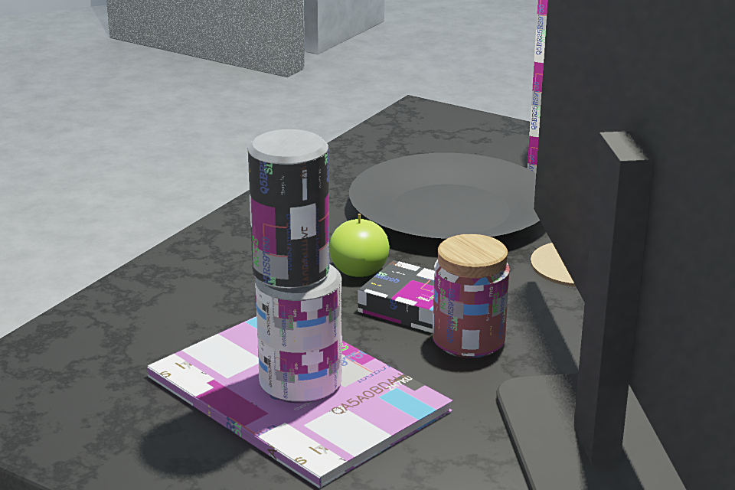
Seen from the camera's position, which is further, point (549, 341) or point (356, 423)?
point (549, 341)

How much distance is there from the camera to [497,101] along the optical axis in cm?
380.7

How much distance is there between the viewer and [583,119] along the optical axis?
1.166 m

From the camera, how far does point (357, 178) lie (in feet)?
5.172

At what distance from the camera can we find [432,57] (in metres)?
4.145

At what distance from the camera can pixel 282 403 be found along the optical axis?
1.177 m

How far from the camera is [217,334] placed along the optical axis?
1.280 m

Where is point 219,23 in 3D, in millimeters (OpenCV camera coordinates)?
(-444, -664, 4027)

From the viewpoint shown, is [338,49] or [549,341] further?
[338,49]

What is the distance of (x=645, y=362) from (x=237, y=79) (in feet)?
9.992

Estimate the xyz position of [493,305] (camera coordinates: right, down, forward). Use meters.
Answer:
(0.116, 0.055, 1.240)

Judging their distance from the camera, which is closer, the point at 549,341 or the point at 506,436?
the point at 506,436

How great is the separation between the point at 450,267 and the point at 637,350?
23.2 cm

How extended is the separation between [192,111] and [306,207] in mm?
2689

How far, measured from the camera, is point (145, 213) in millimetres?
3143

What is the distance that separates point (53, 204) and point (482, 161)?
5.867 ft

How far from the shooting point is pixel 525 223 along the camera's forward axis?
1482 millimetres
